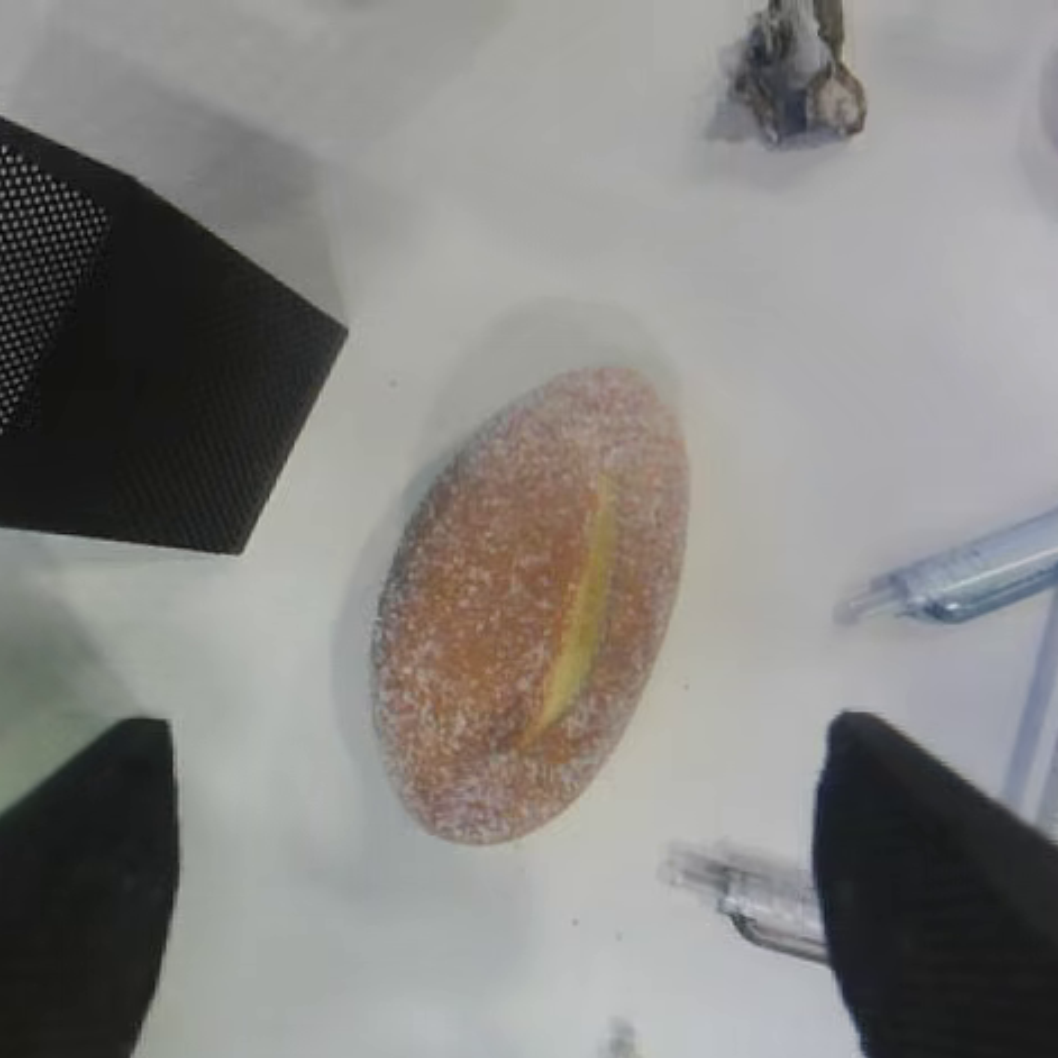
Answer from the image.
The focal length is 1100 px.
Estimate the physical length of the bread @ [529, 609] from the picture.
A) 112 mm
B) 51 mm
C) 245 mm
A
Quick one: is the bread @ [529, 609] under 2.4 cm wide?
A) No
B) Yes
A
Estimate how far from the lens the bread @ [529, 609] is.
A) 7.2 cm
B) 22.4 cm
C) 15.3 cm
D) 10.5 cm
B
